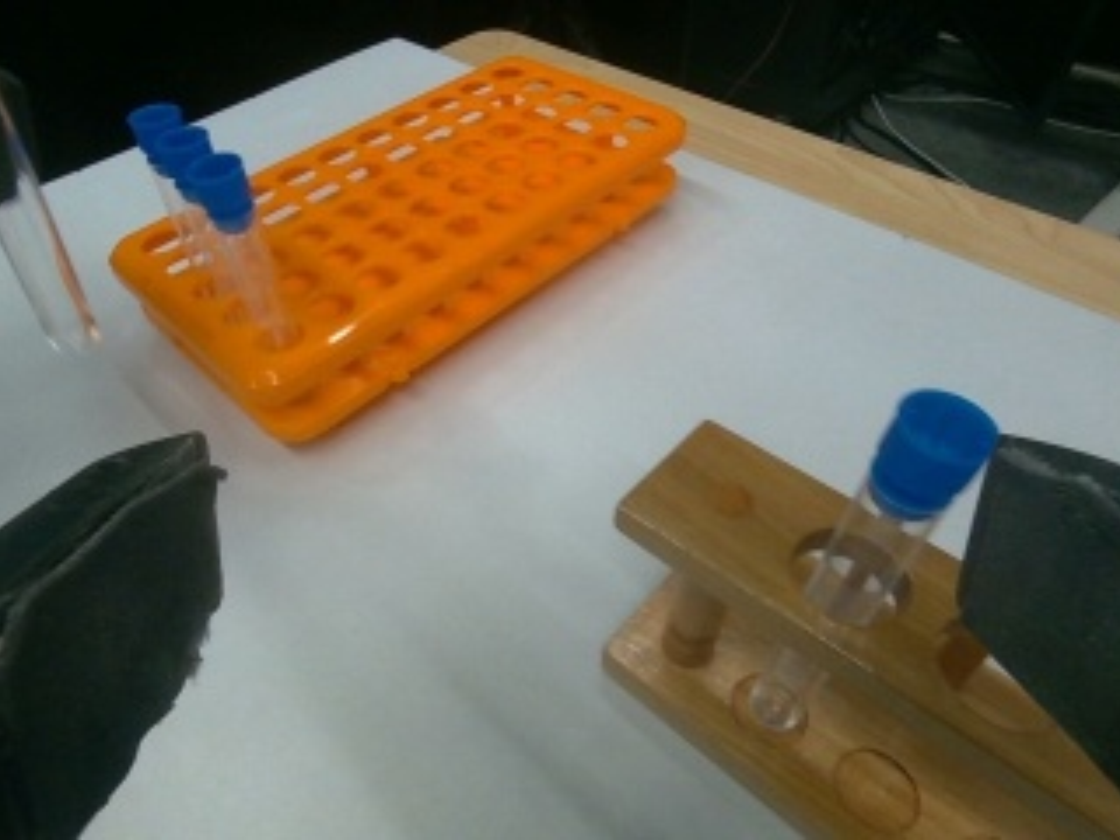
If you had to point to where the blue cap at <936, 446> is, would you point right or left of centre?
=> right
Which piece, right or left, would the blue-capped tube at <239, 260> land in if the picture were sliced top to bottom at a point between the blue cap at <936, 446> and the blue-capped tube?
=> left
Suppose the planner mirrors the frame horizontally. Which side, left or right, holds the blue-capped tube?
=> right
